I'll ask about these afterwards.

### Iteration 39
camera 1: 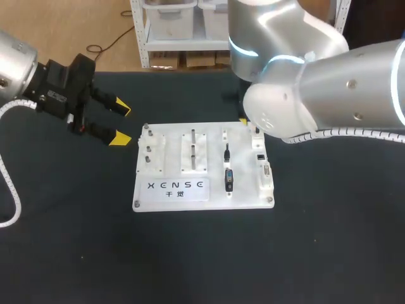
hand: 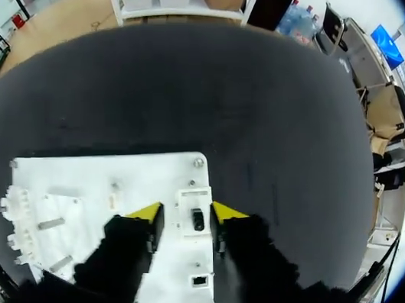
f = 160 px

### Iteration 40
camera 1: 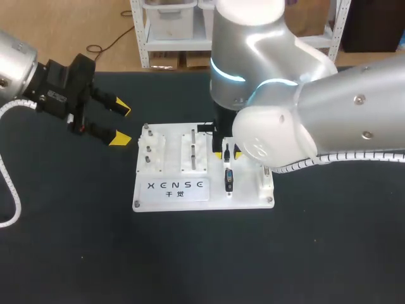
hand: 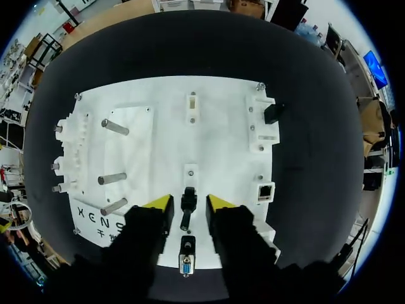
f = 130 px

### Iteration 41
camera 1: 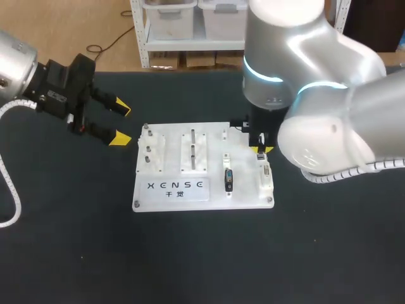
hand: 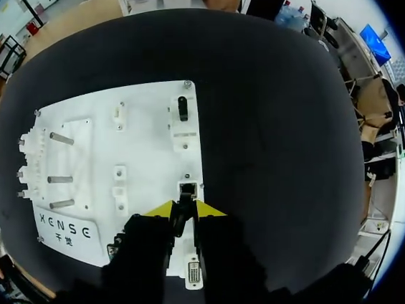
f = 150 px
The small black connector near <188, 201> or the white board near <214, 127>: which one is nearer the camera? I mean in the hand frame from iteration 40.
small black connector
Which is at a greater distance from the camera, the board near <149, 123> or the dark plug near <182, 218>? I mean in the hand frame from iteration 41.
board
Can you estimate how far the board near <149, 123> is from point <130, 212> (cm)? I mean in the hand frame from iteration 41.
10.8
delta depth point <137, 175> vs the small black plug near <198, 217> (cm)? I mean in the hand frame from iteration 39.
2.8
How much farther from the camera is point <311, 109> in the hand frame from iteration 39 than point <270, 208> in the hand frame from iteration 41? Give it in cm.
3.2
